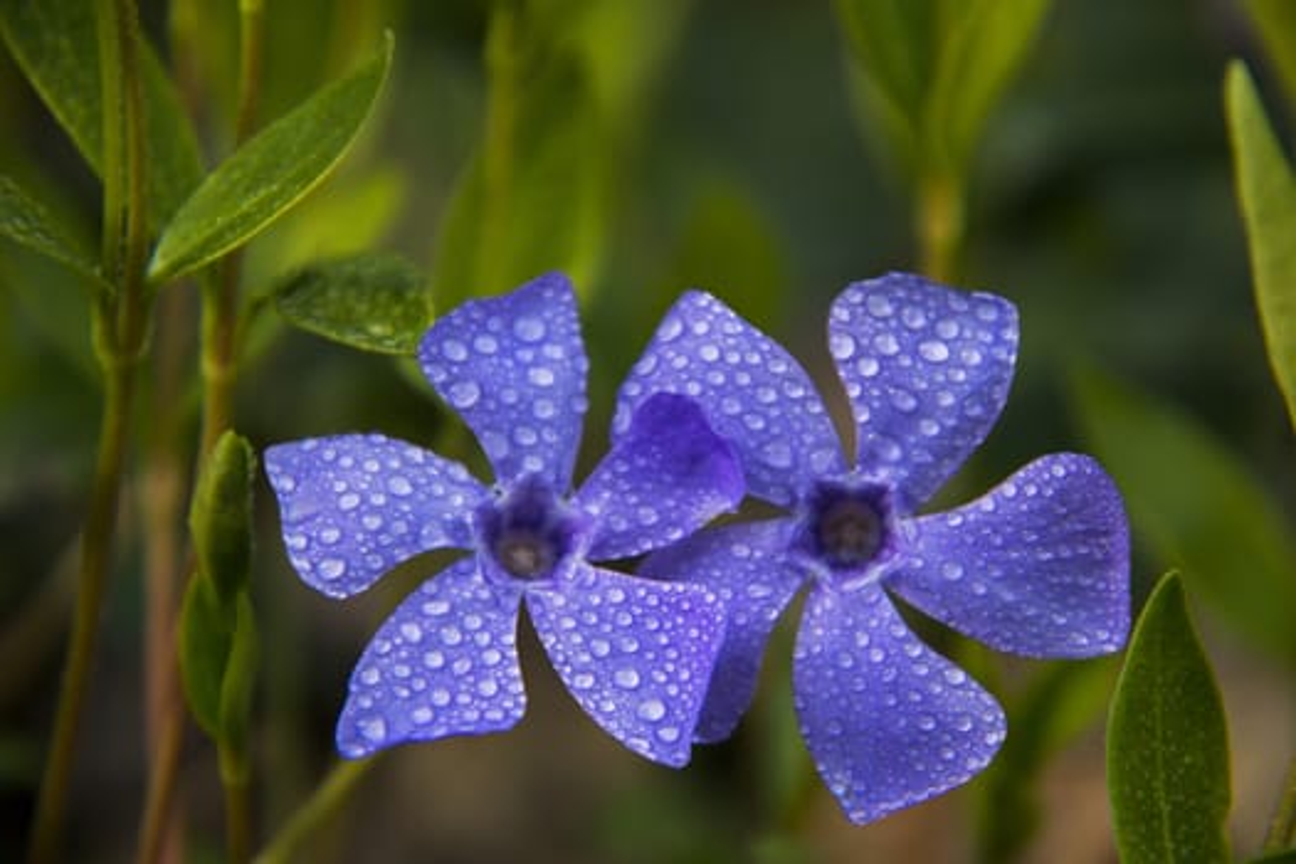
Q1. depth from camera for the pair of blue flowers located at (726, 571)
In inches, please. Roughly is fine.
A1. Roughly 6 in.

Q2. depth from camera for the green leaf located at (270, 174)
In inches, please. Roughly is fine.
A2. Roughly 6 in.

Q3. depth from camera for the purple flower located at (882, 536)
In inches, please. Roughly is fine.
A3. Roughly 7 in.

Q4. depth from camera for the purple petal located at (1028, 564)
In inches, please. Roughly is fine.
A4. Roughly 6 in.

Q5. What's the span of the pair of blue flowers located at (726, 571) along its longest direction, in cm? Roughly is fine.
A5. Roughly 5 cm.

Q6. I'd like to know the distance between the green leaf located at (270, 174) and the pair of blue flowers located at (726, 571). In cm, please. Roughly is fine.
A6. Roughly 3 cm.

